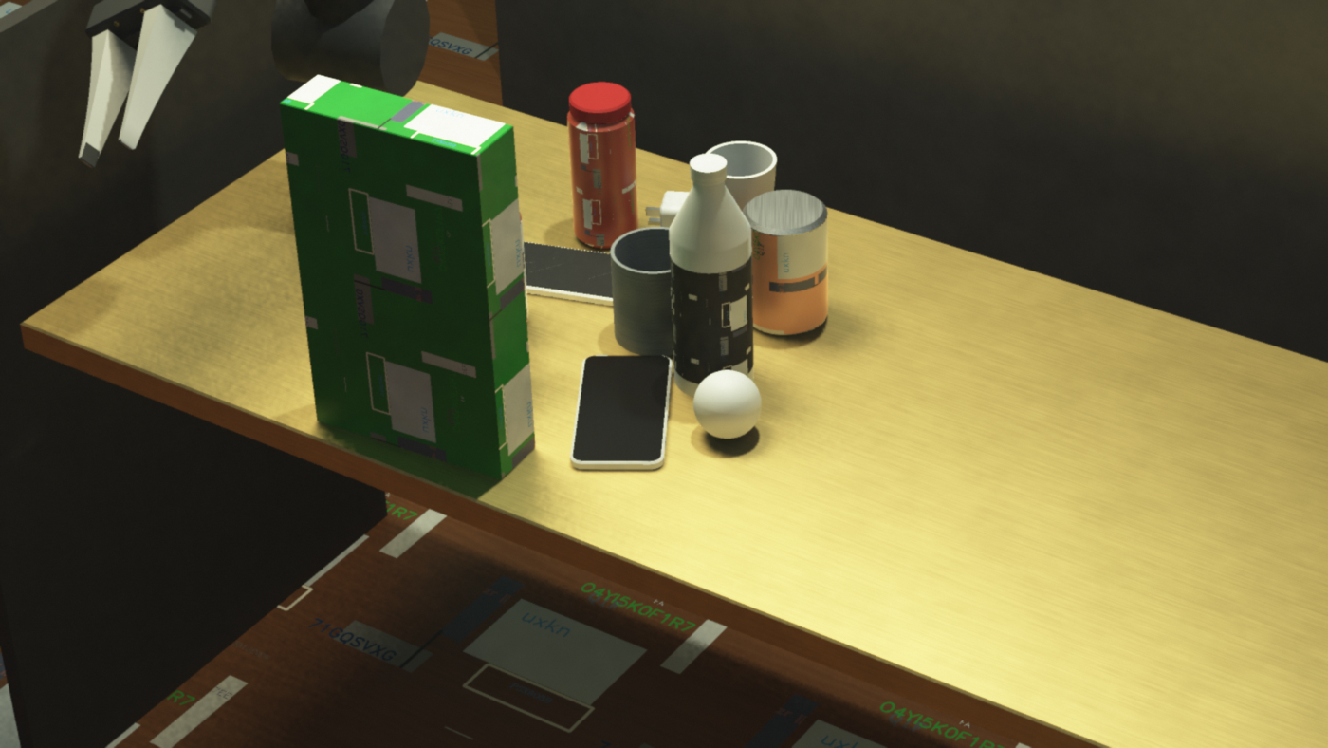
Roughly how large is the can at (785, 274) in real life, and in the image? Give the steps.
Actual span ≈ 12.7 cm
Edge pixels: (785, 190), (785, 335)
Apparent span = 335 - 190 = 145 px
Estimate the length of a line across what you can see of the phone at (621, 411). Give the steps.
Actual span ≈ 7.7 cm
Edge pixels: (577, 408), (667, 416)
Apparent span = √((667 - 577)² + (416 - 408)²) = 90 px
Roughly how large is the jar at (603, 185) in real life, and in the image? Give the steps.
Actual span ≈ 15.2 cm
Edge pixels: (599, 82), (606, 246)
Apparent span = √((606 - 599)² + (246 - 82)²) = 164 px
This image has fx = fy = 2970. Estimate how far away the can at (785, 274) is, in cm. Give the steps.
Distance from the camera = focal length · actual span / apparent span = 2970 · 12.7 / 145 = 260.1 cm
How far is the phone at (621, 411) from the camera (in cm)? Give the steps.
Distance from the camera = focal length · actual span / apparent span = 2970 · 7.7 / 90 = 254.1 cm
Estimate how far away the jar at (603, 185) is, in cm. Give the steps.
Distance from the camera = focal length · actual span / apparent span = 2970 · 15.2 / 164 = 275.3 cm
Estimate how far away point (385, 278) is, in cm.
239.1
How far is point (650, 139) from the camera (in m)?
3.132
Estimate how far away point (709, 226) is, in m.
2.444
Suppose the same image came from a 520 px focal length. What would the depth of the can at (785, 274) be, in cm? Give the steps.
Distance from the camera = focal length · actual span / apparent span = 520 · 12.7 / 145 = 45.5 cm
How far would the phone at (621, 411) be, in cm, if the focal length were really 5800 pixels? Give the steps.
Distance from the camera = focal length · actual span / apparent span = 5800 · 7.7 / 90 = 496.2 cm
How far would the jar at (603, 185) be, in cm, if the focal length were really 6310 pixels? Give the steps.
Distance from the camera = focal length · actual span / apparent span = 6310 · 15.2 / 164 = 584.8 cm
